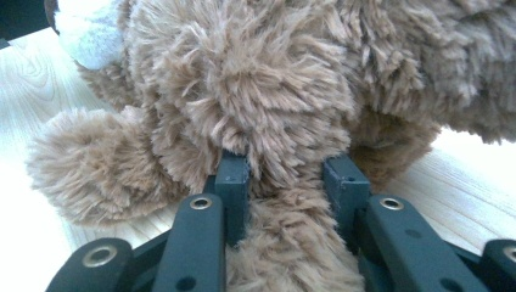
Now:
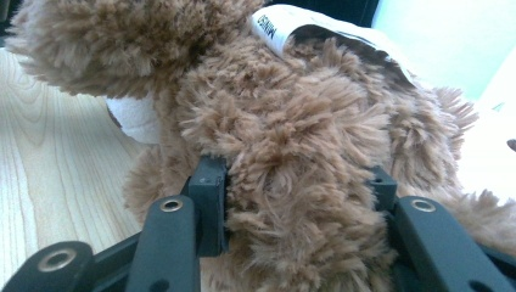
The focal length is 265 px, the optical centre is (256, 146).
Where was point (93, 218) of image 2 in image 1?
hidden
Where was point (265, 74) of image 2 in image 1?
out of view
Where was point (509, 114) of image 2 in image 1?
out of view
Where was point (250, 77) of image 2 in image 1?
out of view
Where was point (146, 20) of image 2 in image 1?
out of view
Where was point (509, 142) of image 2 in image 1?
out of view
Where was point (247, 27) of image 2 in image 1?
out of view
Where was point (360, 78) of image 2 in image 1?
out of view
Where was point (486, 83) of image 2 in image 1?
out of view
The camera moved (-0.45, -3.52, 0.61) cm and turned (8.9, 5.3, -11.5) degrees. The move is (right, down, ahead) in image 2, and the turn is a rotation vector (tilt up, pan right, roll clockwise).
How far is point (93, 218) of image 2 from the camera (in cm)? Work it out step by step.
Same point in image 1: hidden, so can't triangulate
Depth by eye ≈ 16.9 cm
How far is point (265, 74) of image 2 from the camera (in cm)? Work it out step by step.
Same point in image 1: out of view, so can't triangulate
Depth by eye ≈ 9.4 cm
